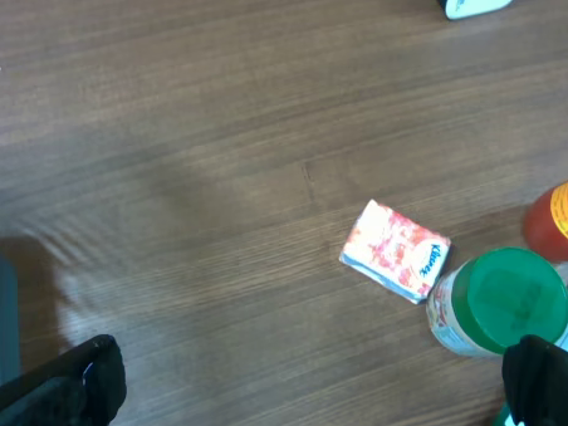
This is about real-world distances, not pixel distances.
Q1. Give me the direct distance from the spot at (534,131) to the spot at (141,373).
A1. 40.6cm

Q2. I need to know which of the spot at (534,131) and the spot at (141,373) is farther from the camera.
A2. the spot at (534,131)

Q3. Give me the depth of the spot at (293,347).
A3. 31.2cm

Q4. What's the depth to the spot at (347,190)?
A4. 35.7cm

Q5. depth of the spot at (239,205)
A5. 35.4cm

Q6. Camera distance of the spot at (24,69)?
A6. 41.0cm

